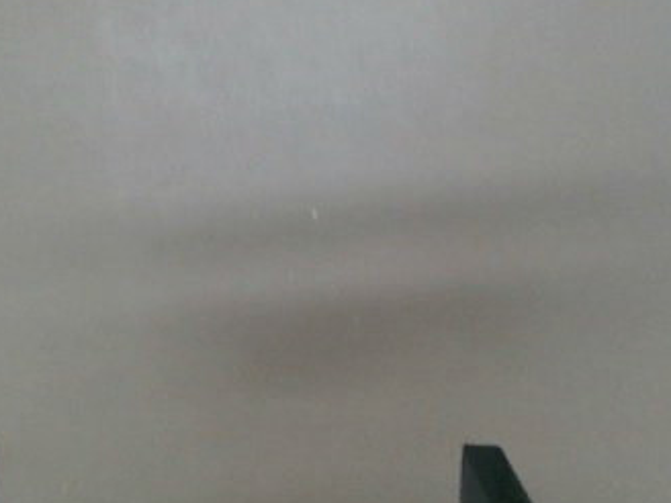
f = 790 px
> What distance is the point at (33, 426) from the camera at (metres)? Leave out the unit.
0.573
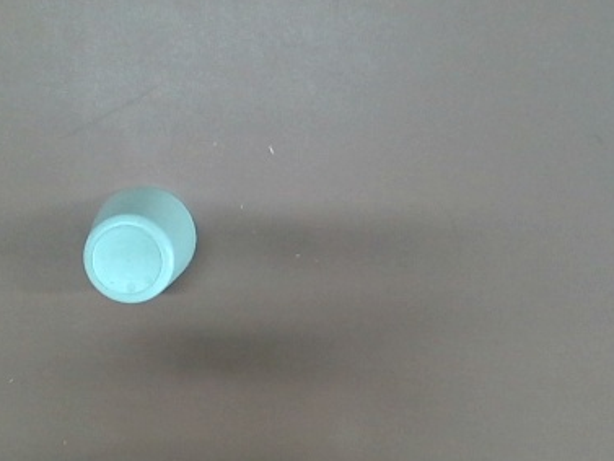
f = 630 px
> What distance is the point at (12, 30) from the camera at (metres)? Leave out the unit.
0.423
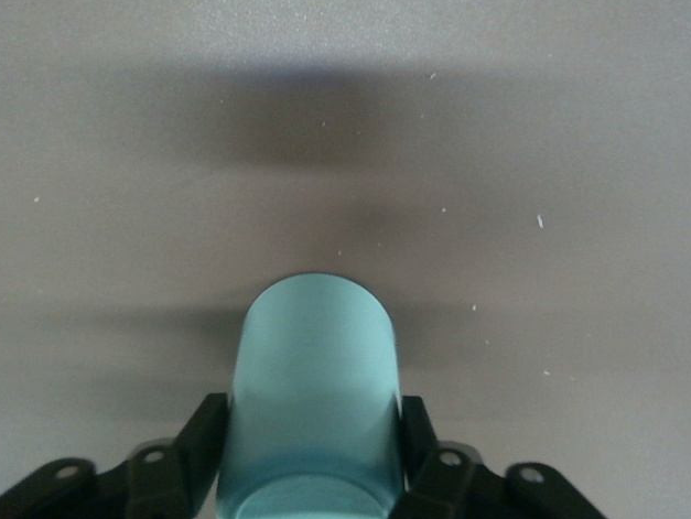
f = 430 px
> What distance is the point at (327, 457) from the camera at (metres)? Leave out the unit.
0.113
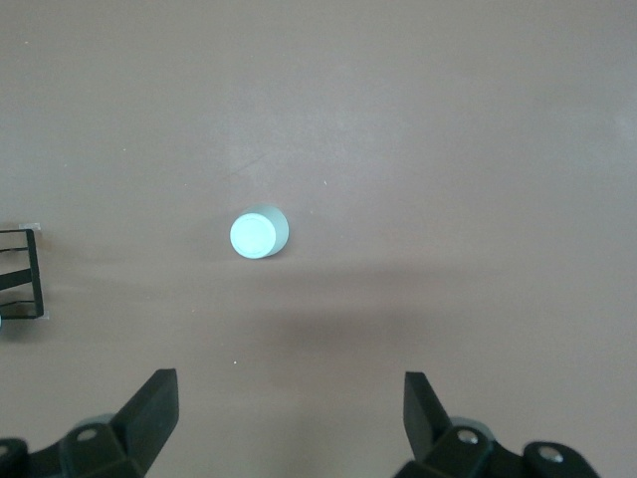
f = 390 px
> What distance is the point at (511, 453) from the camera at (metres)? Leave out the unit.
0.106
